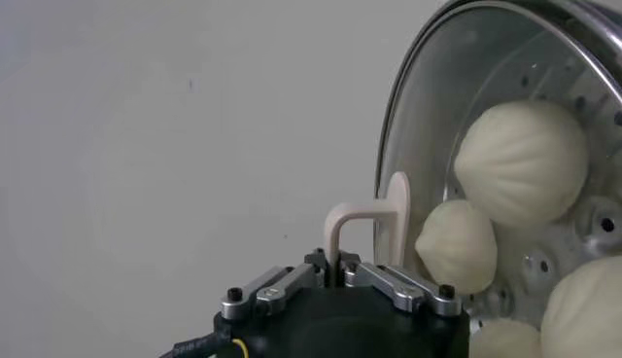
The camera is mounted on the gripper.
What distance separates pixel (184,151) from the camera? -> Looks like 476 millimeters.
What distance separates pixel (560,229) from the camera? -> Estimated at 187 millimeters.
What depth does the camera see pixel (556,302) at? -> 139 millimeters or so.
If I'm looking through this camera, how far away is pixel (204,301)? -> It's about 510 millimeters away.
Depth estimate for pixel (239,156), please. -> Roughly 477 millimeters.
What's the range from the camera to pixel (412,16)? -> Pixel (412,16) sits about 447 millimeters away.
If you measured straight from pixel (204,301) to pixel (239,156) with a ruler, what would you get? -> Straight line: 240 millimeters.
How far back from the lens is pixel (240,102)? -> Maybe 464 millimeters.
